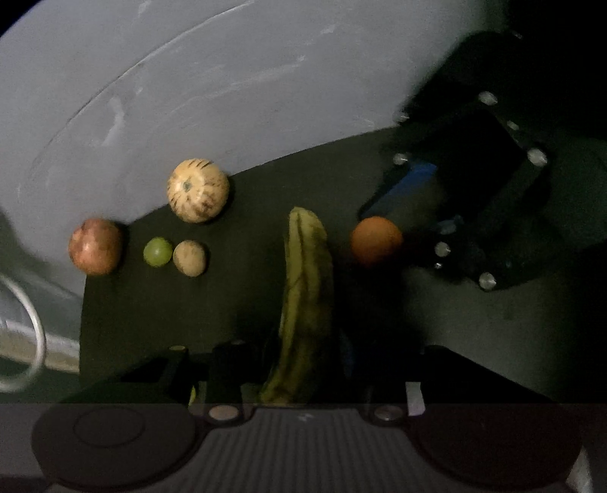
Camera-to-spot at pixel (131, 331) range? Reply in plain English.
The spot at pixel (131, 331) sits about 226 millimetres away.

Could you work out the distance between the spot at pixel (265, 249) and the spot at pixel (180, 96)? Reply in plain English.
145 millimetres

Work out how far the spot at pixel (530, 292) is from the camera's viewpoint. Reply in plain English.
Looks like 139 millimetres.

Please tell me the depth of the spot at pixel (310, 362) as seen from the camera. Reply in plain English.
The spot at pixel (310, 362) sits about 136 millimetres away.

